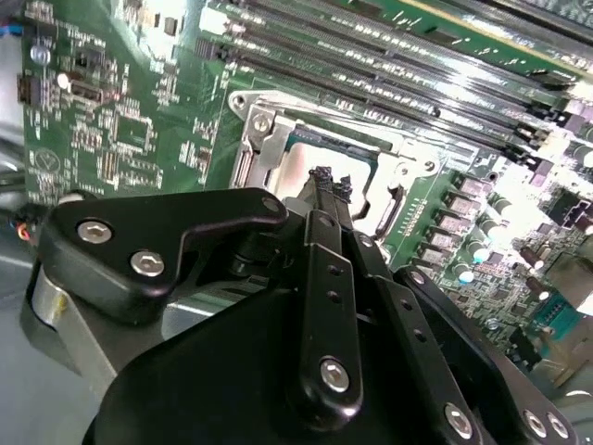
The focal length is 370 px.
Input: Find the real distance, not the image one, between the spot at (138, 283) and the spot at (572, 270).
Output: Close to 210 millimeters.
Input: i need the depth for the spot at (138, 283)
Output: It's about 66 millimeters away.
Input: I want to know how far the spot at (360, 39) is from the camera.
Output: Estimated at 148 millimeters.
